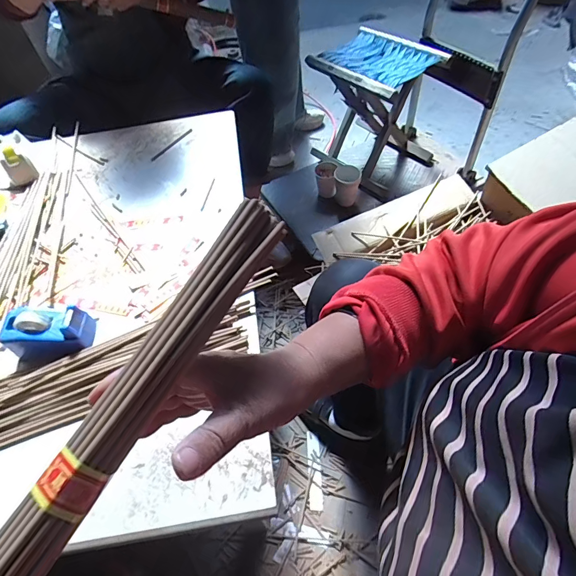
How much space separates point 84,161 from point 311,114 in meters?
0.960

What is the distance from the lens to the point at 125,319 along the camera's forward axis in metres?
0.544

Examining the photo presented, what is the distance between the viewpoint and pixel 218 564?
28.17 inches

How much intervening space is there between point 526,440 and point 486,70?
1.014 meters

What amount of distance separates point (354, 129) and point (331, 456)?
1100 millimetres

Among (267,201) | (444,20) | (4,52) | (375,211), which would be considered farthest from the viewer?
(444,20)

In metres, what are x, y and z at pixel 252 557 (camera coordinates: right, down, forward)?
(-0.067, 0.509, 0.726)

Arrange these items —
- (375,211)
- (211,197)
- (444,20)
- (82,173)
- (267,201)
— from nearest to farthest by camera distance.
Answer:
(211,197) < (82,173) < (375,211) < (267,201) < (444,20)

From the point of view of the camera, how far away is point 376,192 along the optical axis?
3.614ft

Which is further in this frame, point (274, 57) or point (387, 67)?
point (274, 57)

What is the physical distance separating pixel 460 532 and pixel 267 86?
3.067ft

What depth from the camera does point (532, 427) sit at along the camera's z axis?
7.48 inches

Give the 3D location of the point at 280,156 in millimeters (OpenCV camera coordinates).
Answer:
(-25, -463, 1348)

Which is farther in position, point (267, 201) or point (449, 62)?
point (267, 201)

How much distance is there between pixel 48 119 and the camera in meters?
0.922

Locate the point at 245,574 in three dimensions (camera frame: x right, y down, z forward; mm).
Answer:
(-78, 533, 715)

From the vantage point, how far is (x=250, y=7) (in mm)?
1101

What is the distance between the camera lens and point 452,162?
1.150 meters

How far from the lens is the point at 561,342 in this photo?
0.658 ft

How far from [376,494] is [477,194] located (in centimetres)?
69.5

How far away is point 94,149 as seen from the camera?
2.654ft

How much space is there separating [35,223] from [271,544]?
734 mm

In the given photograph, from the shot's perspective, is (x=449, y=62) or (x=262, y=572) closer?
(x=262, y=572)
